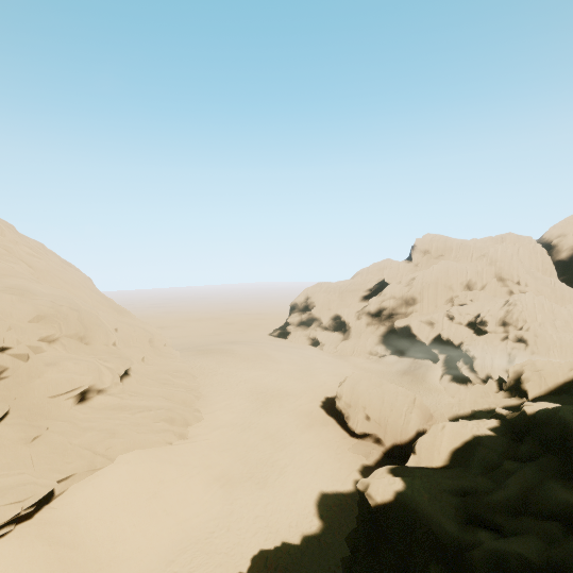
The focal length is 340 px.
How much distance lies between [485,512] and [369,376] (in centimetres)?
2998

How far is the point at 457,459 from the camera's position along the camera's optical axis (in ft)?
34.1

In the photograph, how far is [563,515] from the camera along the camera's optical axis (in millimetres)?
7143

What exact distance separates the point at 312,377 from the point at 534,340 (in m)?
28.6

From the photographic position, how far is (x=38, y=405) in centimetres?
1848

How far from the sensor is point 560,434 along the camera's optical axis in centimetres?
897

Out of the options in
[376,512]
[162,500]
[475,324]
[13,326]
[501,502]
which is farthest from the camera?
[475,324]

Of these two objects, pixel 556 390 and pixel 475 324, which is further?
pixel 475 324

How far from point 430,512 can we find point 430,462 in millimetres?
2548

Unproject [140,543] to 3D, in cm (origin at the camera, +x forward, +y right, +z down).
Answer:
(1728, -784, 1389)

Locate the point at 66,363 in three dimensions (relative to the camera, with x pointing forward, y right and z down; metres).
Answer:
(20.40, -13.52, 4.79)

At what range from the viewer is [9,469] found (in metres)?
14.8

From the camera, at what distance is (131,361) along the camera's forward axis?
26.2 metres

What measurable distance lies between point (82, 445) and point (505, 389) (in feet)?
93.1

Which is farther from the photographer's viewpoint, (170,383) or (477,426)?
(170,383)

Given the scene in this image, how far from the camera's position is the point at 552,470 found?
8.43 m

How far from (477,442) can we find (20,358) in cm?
2235

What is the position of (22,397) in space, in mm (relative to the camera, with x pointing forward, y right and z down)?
(18135, -14519, 6166)

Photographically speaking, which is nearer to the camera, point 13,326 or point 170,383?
point 13,326

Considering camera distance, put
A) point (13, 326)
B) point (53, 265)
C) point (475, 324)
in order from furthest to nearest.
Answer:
point (475, 324), point (53, 265), point (13, 326)

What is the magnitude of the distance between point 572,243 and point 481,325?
143 ft

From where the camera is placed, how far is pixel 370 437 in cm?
3110

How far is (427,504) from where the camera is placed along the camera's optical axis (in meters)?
8.59
